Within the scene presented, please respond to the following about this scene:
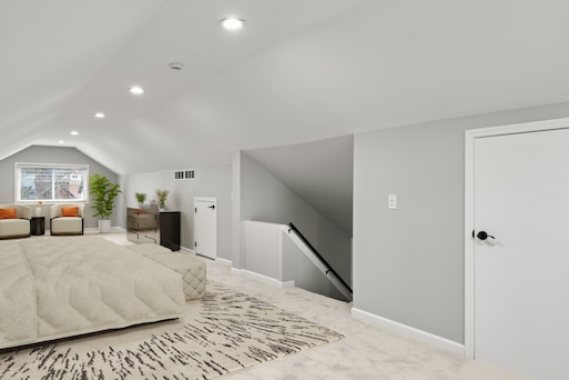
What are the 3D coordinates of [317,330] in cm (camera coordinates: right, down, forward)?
(29, 124, 336)

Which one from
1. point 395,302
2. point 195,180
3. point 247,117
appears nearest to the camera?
point 395,302

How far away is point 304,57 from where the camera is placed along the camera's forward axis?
303 cm

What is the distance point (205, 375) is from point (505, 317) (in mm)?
2122

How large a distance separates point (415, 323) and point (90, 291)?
2.71 m

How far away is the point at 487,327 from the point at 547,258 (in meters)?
0.66

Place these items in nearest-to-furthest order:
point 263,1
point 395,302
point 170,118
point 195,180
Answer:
1. point 263,1
2. point 395,302
3. point 170,118
4. point 195,180

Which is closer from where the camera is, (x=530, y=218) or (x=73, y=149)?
(x=530, y=218)

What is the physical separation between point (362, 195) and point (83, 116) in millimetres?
4475

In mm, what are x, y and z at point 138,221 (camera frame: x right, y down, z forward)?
(-3150, 678, 8020)

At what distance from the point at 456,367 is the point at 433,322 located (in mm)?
445

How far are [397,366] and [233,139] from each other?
3.42m

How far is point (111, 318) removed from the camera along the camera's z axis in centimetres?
304

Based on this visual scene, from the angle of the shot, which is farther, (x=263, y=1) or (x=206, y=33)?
(x=206, y=33)

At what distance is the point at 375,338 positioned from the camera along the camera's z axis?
3248mm

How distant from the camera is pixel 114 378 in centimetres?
240

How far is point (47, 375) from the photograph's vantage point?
2.42m

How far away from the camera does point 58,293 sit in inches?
113

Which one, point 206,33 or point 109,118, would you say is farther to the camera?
point 109,118

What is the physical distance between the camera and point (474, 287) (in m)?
2.92

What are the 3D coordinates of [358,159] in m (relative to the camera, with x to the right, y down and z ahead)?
(0.72, -0.30, 3.75)

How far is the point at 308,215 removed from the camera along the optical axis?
624 centimetres

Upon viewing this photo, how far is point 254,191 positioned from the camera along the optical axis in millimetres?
5566
